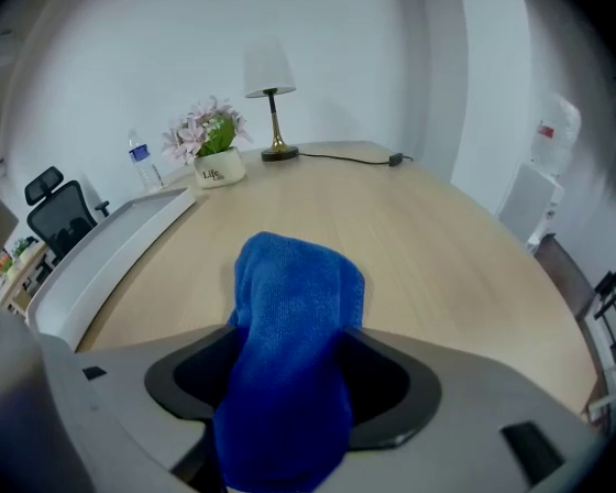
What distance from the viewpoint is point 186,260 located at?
0.547 feet

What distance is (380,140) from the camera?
739 mm

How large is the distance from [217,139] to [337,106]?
64.5cm

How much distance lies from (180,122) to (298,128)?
0.606m

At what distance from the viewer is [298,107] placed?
62.9cm

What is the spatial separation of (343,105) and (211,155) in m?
0.678

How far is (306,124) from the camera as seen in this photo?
0.683m

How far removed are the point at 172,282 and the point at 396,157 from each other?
1.771 feet

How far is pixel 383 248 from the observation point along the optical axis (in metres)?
0.171

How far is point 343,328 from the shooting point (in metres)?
0.084

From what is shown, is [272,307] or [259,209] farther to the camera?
[259,209]

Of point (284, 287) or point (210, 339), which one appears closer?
point (210, 339)

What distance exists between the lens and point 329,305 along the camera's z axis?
0.084 m

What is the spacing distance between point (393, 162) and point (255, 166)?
0.382m

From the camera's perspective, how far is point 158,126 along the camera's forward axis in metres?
0.584

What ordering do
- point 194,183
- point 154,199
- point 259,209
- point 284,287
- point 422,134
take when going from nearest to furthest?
point 284,287
point 259,209
point 154,199
point 194,183
point 422,134

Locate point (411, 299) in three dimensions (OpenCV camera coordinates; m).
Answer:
(0.087, 0.044, 0.124)

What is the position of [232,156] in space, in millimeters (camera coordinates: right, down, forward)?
(-170, -208, 330)

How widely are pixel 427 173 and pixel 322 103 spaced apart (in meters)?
0.581

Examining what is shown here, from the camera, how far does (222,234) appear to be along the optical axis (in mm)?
200

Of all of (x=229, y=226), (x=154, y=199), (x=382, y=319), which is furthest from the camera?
(x=154, y=199)

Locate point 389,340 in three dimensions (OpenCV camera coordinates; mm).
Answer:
(36, 41, 63)
